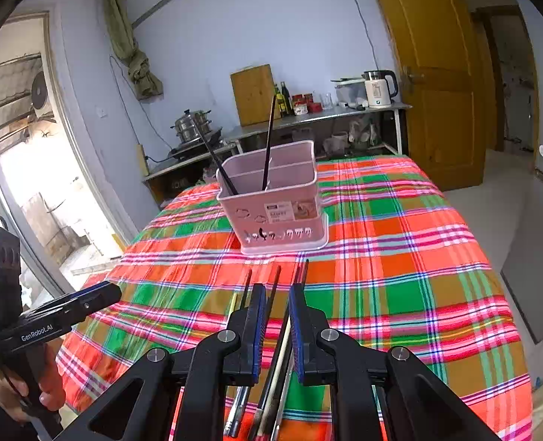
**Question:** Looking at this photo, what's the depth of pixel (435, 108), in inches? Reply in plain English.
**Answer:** The depth of pixel (435, 108) is 45.1 in.

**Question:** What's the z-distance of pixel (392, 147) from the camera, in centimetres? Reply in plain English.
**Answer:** Pixel (392, 147) lies at roughly 141.3 cm from the camera.

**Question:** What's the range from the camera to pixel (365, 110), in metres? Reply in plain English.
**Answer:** Looking through the camera, pixel (365, 110) is about 1.135 m away.

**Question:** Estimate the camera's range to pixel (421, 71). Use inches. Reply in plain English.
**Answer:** The distance between the lens and pixel (421, 71) is 40.3 in.

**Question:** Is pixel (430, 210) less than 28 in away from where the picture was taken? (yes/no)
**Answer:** Yes

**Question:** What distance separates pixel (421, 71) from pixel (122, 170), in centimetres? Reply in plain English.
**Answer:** Between pixel (421, 71) and pixel (122, 170), the distance is 207.9 cm.

